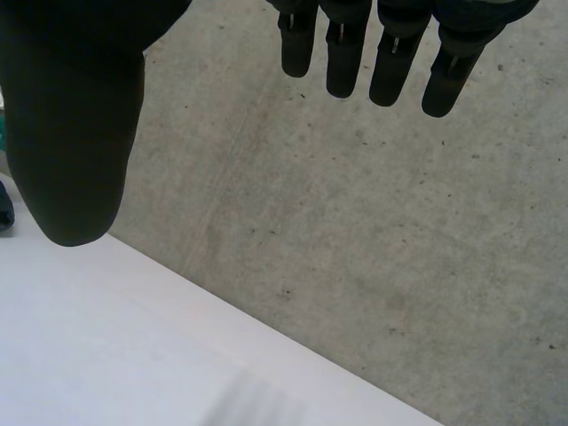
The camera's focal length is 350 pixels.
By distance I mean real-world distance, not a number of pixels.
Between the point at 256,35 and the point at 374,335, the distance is 61cm.
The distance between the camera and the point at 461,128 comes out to 60cm.
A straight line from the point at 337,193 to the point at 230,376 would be 35cm long.
